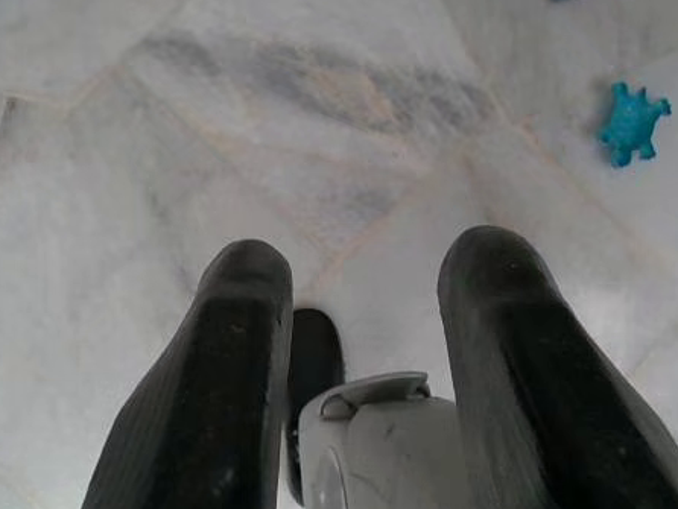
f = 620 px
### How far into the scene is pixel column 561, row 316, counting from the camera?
8.2cm

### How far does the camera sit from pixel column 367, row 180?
65.2cm

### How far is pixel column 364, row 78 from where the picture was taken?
66.0cm

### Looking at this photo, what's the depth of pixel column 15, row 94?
62.9cm

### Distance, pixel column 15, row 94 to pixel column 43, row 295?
21.3cm

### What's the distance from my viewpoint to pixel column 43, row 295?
61.9cm

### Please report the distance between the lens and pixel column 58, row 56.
63.5cm

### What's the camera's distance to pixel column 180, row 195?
63.5cm

